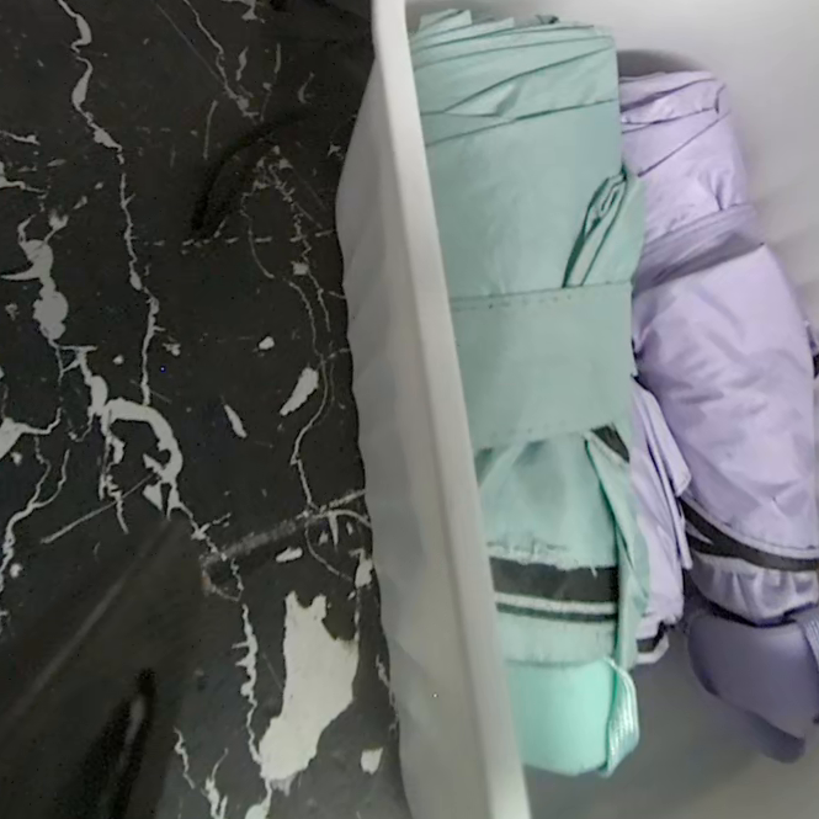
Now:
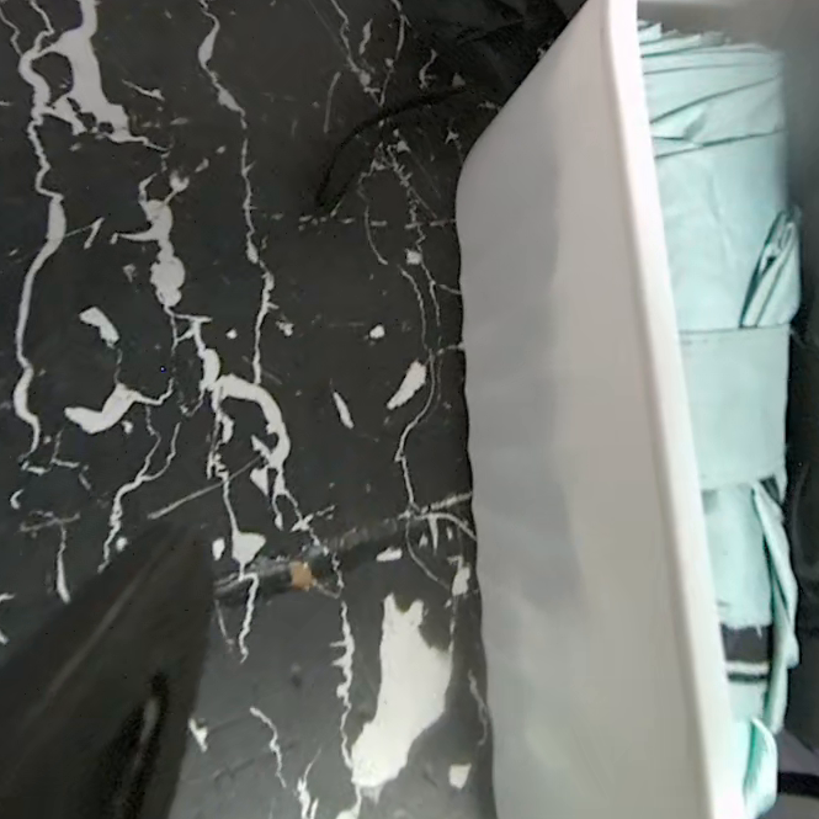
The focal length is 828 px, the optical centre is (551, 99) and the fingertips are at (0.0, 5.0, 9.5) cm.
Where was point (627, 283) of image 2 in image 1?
[402, 256]
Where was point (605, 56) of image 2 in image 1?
[377, 42]
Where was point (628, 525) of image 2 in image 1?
[434, 473]
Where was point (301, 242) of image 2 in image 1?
[184, 264]
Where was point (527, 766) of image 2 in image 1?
[416, 735]
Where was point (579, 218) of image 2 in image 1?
[384, 198]
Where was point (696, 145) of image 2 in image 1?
[507, 120]
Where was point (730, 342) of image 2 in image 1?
[553, 302]
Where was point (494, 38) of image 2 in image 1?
[350, 49]
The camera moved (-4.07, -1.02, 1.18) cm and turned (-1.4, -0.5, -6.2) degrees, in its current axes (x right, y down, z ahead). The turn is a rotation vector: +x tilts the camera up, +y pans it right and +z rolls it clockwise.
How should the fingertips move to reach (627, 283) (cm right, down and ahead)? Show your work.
In image 1: (402, 256)
Lens distortion: small
Without the rotation = (402, 256) rotated by (1.4, 0.5, 6.2) degrees = (395, 218)
Shift in x = 395 - 627 = -232 px
Pixels from centre = 395 - 551 = -156 px
Depth = (focal length * move right - pixels from centre * move ahead) / shift = (828 * (-4.07) - (-156) * 1.18) / (-232) = (-3369.96 - (-184.08)) / (-232) = -3185.88 / (-232) = 13.7 cm
Right of the camera: about 1.3 cm
Down from the camera: about 2.9 cm
From the fingertips = (right, down, depth) - fingertips = (1.3, 2.9, 13.7) - (0.0, 5.0, 9.5) = (1.3, -2.1, 4.2) cm
Between the fingers? no
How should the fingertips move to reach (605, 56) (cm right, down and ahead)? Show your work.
In image 1: (377, 42)
Lens distortion: small
Without the rotation = (377, 42) rotated by (1.4, 0.5, 6.2) degrees = (392, 4)
Shift in x = 392 - 605 = -213 px
Pixels from centre = 392 - 551 = -159 px
Depth = (focal length * move right - pixels from centre * move ahead) / shift = (828 * (-4.07) - (-159) * 1.18) / (-213) = (-3369.96 - (-187.62)) / (-213) = -3182.34 / (-213) = 14.9 cm
Right of the camera = (x - centre x) * depth / focal length = (605 - 551) * 14.9 / 828 = 1.0 cm
Down from the camera = (y - centre y) * depth / focal length = (56 - 99) * 14.9 / 828 = -0.8 cm
From the fingertips = (right, down, depth) - fingertips = (1.0, -0.8, 14.9) - (0.0, 5.0, 9.5) = (1.0, -5.8, 5.4) cm
Between the fingers? no
